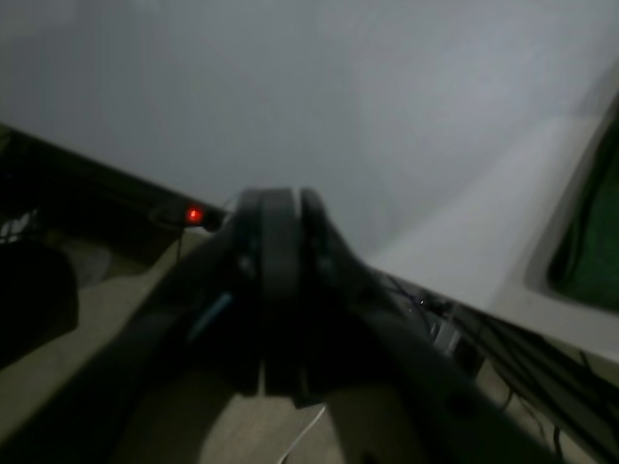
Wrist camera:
### Work out which of the spot at <233, 12> and the spot at <378, 329> is closer to the camera.
The spot at <378, 329> is the nearer one.

### Compare the depth of the spot at <262, 28> and the spot at <582, 337>; which is closer to the camera?
The spot at <262, 28>, I think.

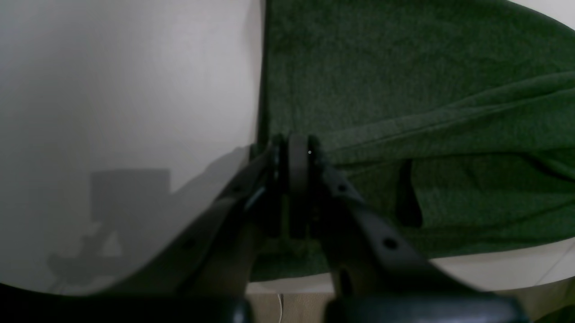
### Work out which of the spot at <229, 59> and the spot at <506, 283> is closer to the camera.
The spot at <229, 59> is the nearer one.

### Compare the depth of the spot at <127, 216> and the spot at <561, 250>; which is closer to the camera?
The spot at <127, 216>, I think.

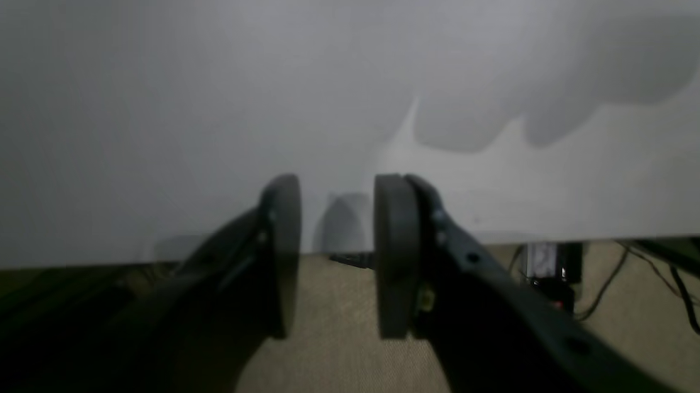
### Work out which of the spot at <576, 31> and the spot at <567, 258> is closer to the camera.
The spot at <576, 31> is the nearer one.

